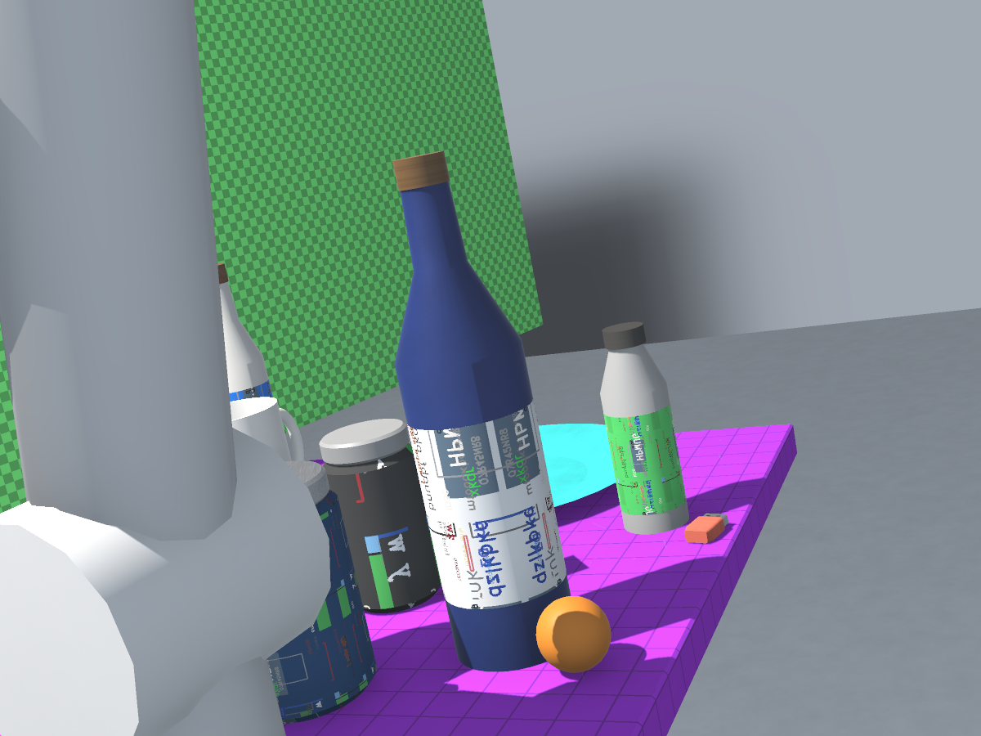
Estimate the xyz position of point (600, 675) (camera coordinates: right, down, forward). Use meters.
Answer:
(0.062, 0.173, 0.679)

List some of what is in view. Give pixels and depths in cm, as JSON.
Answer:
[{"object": "bottle", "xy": [474, 438], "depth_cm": 67.8}, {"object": "jar", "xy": [382, 513], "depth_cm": 80.8}]

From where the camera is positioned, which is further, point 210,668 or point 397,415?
point 397,415

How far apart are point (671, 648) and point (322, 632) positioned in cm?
20.0

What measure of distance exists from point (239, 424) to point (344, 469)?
234 mm

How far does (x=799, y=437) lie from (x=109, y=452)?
3.531 metres

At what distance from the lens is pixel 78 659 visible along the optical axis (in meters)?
0.456

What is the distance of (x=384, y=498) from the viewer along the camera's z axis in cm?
80.7

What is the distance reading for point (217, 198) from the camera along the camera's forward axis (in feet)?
16.442

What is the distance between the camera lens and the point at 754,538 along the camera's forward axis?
0.897 m

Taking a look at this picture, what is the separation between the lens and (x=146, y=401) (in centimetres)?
45.4

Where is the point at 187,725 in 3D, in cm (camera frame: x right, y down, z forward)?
(-12.3, 14.5, 49.0)

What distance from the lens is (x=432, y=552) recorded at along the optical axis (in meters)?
0.836

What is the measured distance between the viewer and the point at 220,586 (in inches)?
18.99

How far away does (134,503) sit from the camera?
46.4 cm

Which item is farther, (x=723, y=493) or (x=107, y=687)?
(x=723, y=493)

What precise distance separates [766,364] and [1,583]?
4.533 metres

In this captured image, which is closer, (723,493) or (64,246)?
(64,246)
